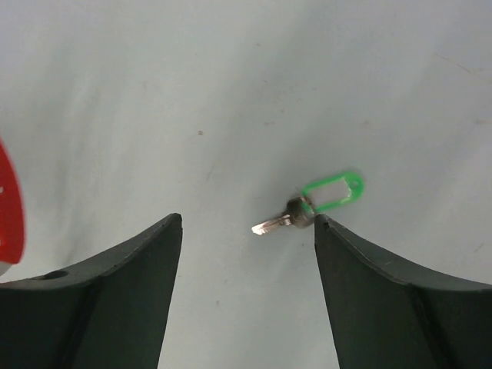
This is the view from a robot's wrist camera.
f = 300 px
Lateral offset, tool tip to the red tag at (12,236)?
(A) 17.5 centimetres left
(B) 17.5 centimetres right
A
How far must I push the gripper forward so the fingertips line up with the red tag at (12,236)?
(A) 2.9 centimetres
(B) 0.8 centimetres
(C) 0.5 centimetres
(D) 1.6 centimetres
A
